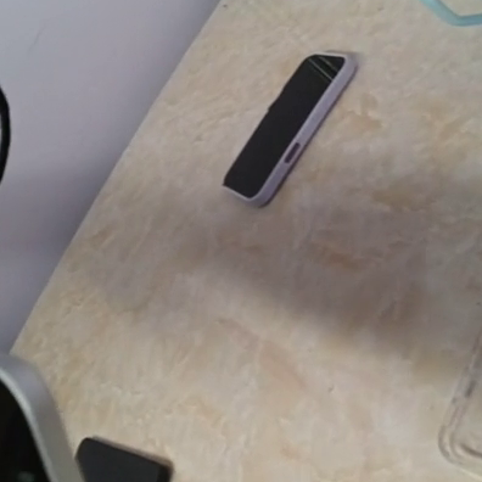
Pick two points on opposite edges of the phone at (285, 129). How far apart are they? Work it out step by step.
True size ≈ 15.1 cm
Endpoints: (241, 197), (336, 53)
Size in the image = √((336 - 241)² + (197 - 53)²) = 173 px
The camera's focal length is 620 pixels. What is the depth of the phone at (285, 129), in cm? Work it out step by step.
Depth = focal length × true size / size in the image = 620 × 15.1 / 173 = 54.1 cm
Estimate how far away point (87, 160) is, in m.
0.858
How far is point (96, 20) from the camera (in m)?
0.822
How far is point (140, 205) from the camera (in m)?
0.704
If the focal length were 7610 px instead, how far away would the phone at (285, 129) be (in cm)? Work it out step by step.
Depth = focal length × true size / size in the image = 7610 × 15.1 / 173 = 664.2 cm
